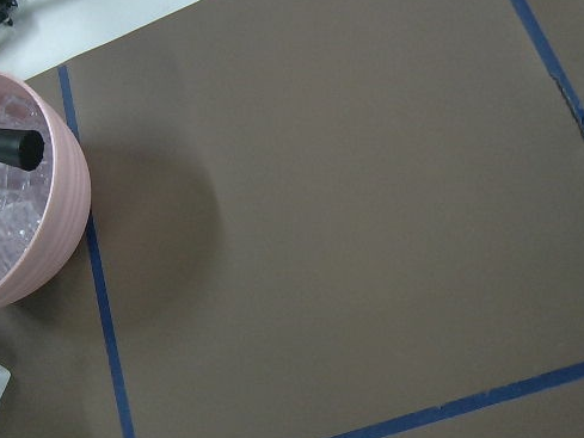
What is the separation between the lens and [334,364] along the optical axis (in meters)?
0.405

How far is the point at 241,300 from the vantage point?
1.433 feet

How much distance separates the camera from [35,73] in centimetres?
67.3

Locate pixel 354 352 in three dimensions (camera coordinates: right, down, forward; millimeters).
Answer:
(45, 97, 403)

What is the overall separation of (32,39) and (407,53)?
1.580 feet

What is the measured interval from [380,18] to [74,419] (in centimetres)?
41.1

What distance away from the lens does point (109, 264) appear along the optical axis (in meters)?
0.479

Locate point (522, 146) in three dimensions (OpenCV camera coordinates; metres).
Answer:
(0.168, -0.053, 0.398)

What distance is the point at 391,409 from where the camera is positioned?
387 mm

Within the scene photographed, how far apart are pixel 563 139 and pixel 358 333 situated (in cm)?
20.3

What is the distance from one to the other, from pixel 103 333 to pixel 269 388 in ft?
0.494

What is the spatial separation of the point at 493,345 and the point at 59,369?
346 millimetres

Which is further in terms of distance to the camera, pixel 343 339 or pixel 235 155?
pixel 235 155

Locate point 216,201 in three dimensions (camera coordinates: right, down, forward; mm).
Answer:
(-62, -15, 462)

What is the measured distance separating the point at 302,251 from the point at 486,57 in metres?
0.206

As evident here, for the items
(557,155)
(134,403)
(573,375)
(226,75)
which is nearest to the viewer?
(573,375)

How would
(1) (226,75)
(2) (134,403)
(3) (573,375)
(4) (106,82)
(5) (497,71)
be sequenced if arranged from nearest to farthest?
(3) (573,375)
(5) (497,71)
(2) (134,403)
(1) (226,75)
(4) (106,82)

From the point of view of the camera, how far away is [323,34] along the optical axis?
0.467 meters

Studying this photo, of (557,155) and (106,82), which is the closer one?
(557,155)

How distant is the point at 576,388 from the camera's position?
1.168 feet

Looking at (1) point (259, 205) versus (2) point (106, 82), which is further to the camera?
(2) point (106, 82)

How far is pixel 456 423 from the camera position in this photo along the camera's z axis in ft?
1.224

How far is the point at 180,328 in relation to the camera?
1.465 feet
